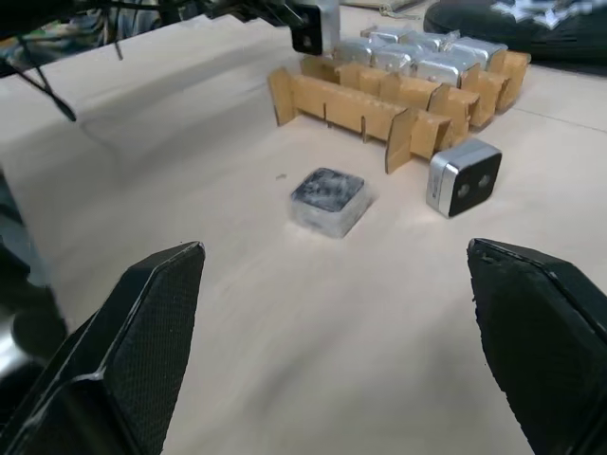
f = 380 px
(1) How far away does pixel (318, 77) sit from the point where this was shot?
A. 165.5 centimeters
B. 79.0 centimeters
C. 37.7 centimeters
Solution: C
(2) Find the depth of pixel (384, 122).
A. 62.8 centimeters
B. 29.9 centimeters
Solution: B
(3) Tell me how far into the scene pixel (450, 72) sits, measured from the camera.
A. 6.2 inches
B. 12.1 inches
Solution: B
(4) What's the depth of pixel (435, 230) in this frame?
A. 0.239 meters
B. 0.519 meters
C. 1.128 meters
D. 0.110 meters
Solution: A
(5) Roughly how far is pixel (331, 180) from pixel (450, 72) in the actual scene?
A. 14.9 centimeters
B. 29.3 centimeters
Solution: A
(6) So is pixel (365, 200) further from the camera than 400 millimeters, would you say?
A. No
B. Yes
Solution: A
